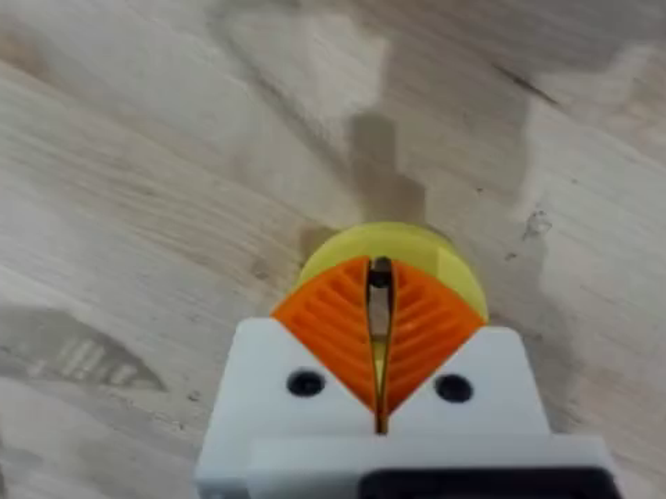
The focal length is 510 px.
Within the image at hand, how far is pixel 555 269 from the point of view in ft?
0.739

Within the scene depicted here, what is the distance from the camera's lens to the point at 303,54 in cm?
19.9

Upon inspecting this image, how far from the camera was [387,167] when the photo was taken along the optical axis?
213 millimetres

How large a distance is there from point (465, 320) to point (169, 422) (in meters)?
0.188

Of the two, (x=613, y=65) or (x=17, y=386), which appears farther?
(x=17, y=386)

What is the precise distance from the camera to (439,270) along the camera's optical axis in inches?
7.86

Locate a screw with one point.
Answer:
[379, 277]

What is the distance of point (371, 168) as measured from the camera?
21.4 cm

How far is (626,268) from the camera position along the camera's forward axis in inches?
8.74

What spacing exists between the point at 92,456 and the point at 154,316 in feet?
0.338

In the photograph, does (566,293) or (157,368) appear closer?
(566,293)

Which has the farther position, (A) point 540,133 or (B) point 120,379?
(B) point 120,379

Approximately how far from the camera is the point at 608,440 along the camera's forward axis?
261 millimetres

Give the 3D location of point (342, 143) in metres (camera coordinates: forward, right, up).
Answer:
(0.211, 0.004, 0.044)

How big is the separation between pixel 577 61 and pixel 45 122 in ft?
0.715

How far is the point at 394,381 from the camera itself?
5.89 inches

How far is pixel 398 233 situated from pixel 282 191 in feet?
0.189

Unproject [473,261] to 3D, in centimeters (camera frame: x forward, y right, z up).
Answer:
(22.7, 6.4, -0.5)
